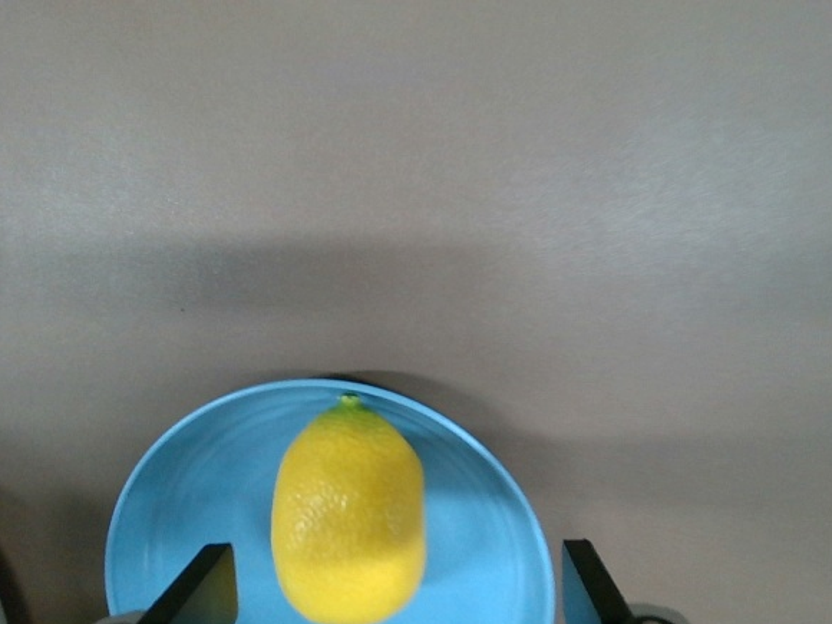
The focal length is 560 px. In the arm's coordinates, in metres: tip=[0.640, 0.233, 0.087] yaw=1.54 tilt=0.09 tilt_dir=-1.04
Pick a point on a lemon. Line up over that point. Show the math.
Lemon: at (349, 545)
Going straight down, the gripper lands at: (418, 476)
Gap right in the image ≈ -0.023 m
Gap up in the image ≈ -0.017 m
Image right, in the arm's axes = (cos(yaw), sin(yaw)) = (cos(1.54), sin(1.54)) = (0.031, 1.000)
Image up, in the arm's axes = (-sin(yaw), cos(yaw)) = (-1.000, 0.031)
Move = gap right · image right + gap up · image up = -0.023 · (0.031, 1.000) + (-0.017) · (-1.000, 0.031) = (0.016, -0.024) m
Goal = tip + move = (0.640, 0.233) + (0.016, -0.024) = (0.656, 0.209) m
Length of the move = √(0.016² + (-0.024)²) = 0.029 m
Lined up already (within 0.02 m)? 0.029 ≥ 0.02, so no
